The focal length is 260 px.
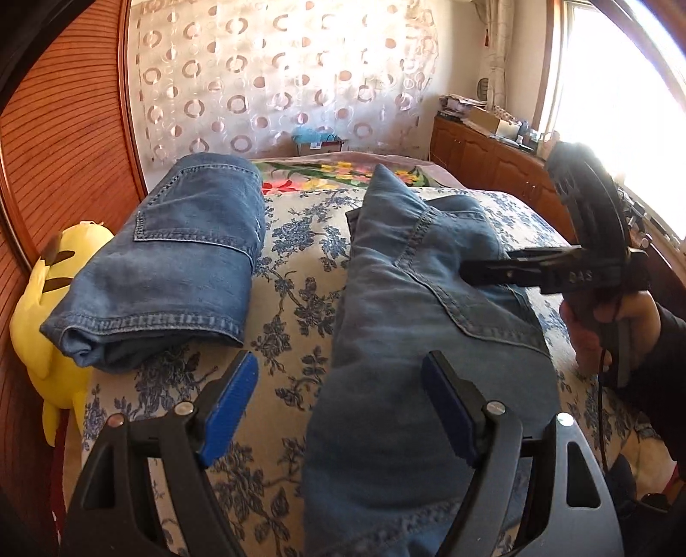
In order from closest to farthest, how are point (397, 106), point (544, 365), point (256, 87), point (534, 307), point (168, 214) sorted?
point (544, 365) < point (168, 214) < point (534, 307) < point (256, 87) < point (397, 106)

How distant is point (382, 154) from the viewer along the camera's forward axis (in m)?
1.945

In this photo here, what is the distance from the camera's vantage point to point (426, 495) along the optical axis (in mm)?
89

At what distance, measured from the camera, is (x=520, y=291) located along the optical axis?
0.160 m

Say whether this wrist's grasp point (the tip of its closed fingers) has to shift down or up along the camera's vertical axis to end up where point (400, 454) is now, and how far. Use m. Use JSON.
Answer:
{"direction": "down", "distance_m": 0.044}

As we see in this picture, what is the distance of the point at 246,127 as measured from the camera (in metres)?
1.561

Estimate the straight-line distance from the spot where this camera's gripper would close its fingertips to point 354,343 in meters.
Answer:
0.010

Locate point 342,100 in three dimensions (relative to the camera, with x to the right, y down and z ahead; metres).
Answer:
(0.009, -1.363, 1.610)

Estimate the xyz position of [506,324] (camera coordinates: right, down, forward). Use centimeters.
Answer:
(10.2, 2.4, 13.9)

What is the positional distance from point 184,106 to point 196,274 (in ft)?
6.449

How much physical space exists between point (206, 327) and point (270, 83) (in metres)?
1.926

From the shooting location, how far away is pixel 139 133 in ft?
4.174

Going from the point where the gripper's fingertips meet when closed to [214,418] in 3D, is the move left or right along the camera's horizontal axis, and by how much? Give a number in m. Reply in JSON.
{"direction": "left", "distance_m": 0.039}

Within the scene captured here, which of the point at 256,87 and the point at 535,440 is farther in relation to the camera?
the point at 256,87

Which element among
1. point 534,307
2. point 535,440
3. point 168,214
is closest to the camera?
point 535,440

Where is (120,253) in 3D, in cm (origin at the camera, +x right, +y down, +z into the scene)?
(-16.7, -2.3, 14.6)

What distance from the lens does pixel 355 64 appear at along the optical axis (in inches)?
55.25

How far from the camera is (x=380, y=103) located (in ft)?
5.416

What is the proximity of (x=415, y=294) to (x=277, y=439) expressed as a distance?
0.397 feet

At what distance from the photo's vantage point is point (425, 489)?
0.297 feet

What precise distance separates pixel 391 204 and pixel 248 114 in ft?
6.112

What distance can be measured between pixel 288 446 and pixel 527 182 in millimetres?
1687

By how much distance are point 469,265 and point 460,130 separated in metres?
2.003

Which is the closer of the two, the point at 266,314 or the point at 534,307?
the point at 266,314

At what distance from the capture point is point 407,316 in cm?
14.0

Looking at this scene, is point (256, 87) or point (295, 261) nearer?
point (295, 261)

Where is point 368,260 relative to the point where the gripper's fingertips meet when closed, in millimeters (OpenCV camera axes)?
(18, -51, 44)
